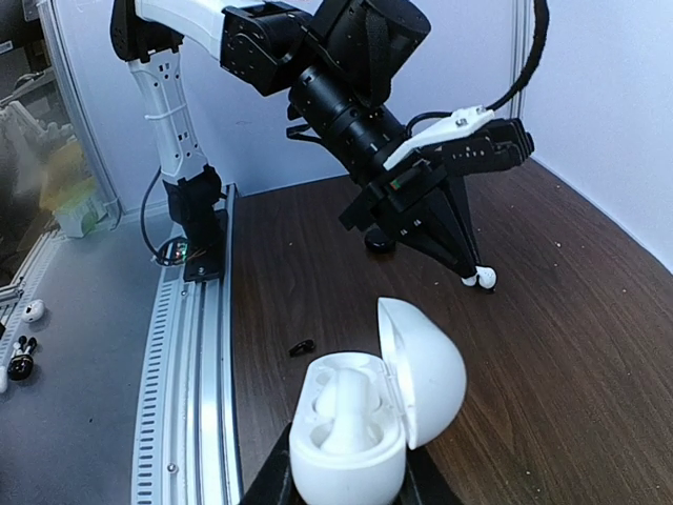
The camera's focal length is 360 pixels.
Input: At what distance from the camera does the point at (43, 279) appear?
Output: Around 22.8 in
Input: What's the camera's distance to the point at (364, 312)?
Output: Around 18.1 in
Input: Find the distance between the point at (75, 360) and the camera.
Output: Around 16.4 in
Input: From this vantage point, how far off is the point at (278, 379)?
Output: Around 15.4 in
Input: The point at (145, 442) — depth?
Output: Around 12.8 in
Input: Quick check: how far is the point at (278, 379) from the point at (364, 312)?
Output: Around 5.5 in
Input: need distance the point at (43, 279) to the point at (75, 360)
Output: Around 12.0 in
